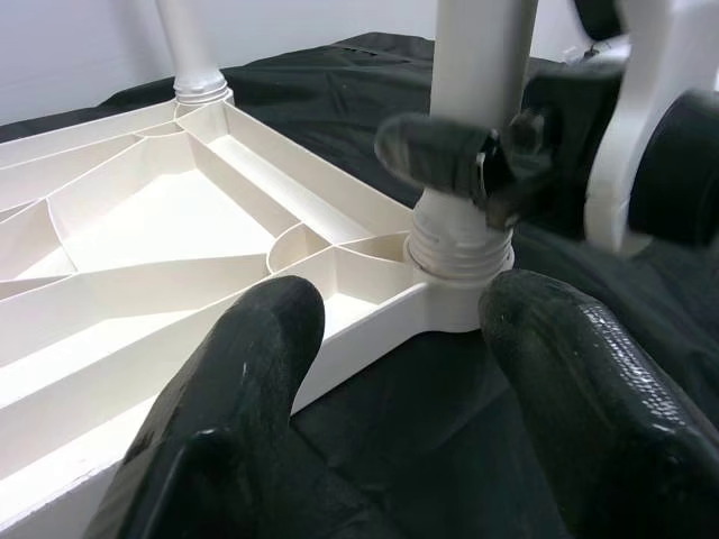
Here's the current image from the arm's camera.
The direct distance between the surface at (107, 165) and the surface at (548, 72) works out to 7.2in.
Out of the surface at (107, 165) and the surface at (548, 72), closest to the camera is the surface at (548, 72).
